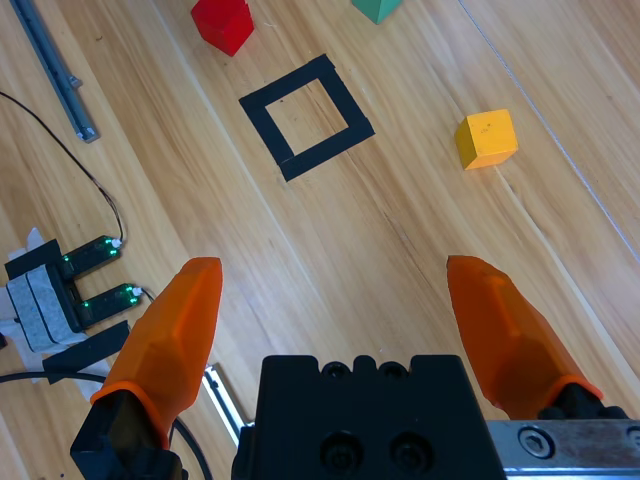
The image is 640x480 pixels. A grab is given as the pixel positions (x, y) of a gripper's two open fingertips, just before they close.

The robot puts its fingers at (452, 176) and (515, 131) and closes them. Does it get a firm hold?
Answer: Yes

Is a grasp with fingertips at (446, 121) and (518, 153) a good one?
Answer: Yes

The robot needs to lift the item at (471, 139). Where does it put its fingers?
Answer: [[468, 184], [489, 106]]

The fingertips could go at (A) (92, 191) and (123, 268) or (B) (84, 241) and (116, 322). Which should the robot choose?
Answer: B

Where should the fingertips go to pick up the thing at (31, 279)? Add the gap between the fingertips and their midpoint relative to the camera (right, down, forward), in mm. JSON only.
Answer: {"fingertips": [[65, 249], [102, 331]], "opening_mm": 90, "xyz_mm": [-228, 40, 375]}

